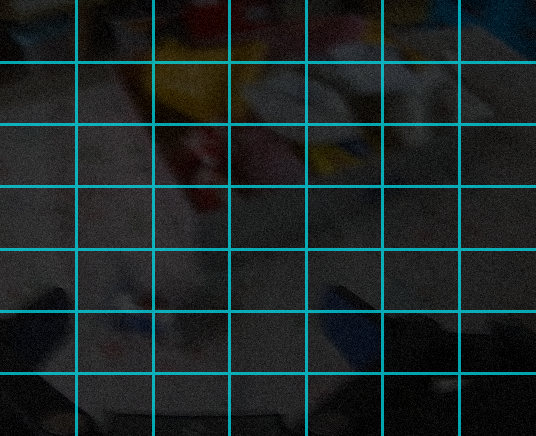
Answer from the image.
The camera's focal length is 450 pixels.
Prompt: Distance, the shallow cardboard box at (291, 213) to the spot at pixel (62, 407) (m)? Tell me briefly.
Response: 0.198 metres

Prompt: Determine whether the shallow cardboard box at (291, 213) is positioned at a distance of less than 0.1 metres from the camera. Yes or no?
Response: no

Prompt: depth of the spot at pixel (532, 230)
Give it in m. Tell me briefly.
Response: It's 0.288 metres away.

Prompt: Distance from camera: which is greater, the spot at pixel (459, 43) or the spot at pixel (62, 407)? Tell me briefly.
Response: The spot at pixel (459, 43) is farther.

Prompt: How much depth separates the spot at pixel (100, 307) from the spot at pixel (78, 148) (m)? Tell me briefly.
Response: 0.091 metres farther.

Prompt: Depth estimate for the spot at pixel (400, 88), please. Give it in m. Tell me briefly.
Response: 0.293 metres or so.

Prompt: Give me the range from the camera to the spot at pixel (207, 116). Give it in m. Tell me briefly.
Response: I'd say 0.288 metres.

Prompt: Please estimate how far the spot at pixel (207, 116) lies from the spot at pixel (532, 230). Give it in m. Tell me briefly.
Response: 0.249 metres

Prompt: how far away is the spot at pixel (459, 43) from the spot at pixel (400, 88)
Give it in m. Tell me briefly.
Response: Straight line: 0.286 metres.

